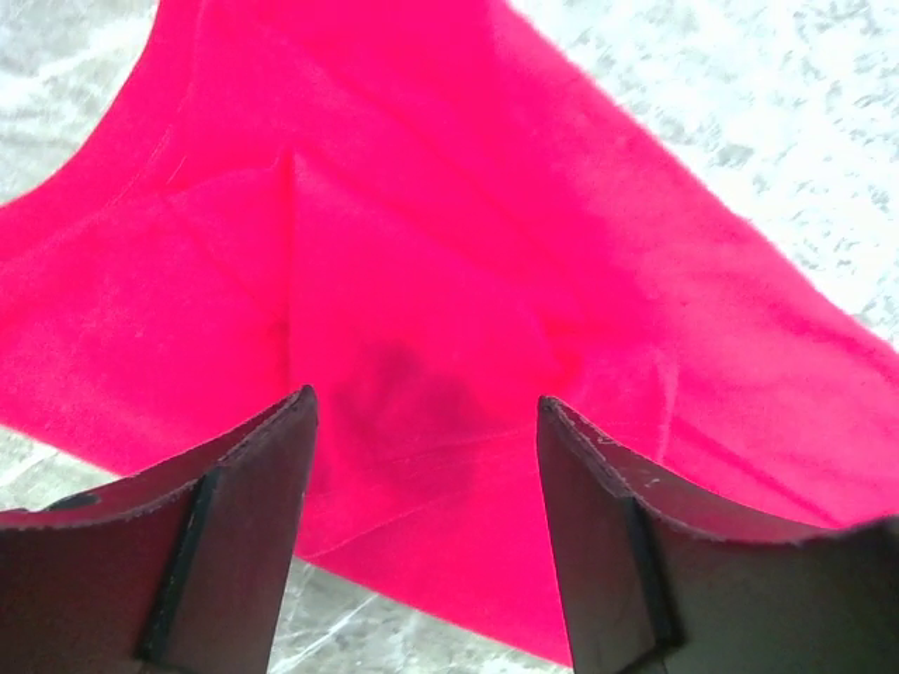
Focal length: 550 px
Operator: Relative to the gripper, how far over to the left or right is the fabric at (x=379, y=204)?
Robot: left: 2.1 cm
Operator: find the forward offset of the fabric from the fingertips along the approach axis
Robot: 9.3 cm
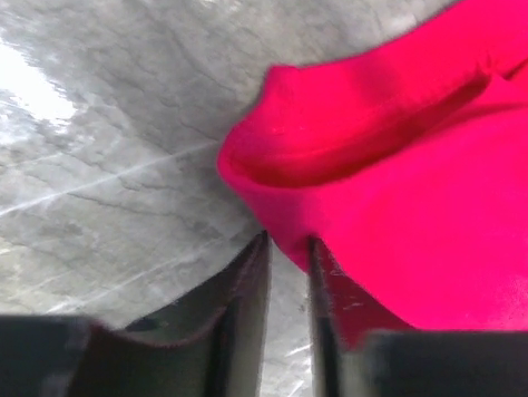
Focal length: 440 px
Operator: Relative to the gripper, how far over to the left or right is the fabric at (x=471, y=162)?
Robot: right: 6.5 cm
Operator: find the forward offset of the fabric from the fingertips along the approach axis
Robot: 2.6 cm
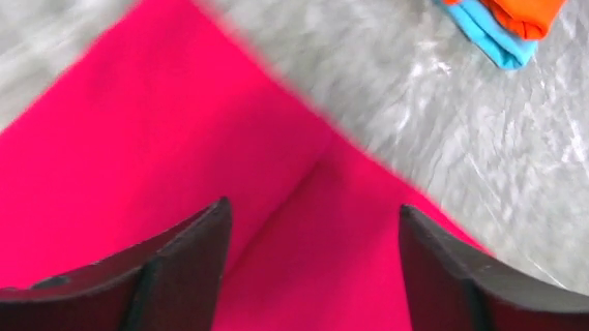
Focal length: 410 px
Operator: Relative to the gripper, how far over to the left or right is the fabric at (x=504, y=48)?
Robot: right: 11.0 cm
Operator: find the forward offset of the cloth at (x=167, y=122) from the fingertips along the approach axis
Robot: 4.3 cm
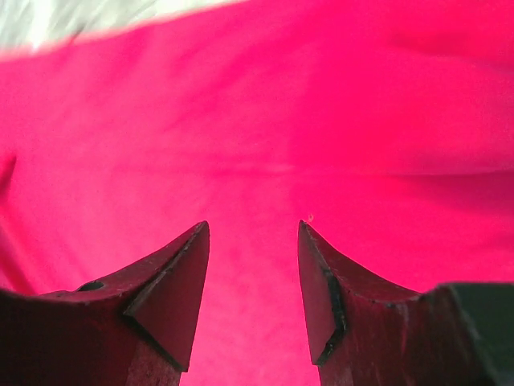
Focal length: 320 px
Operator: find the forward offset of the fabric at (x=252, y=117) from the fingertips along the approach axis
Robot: 9.0 cm
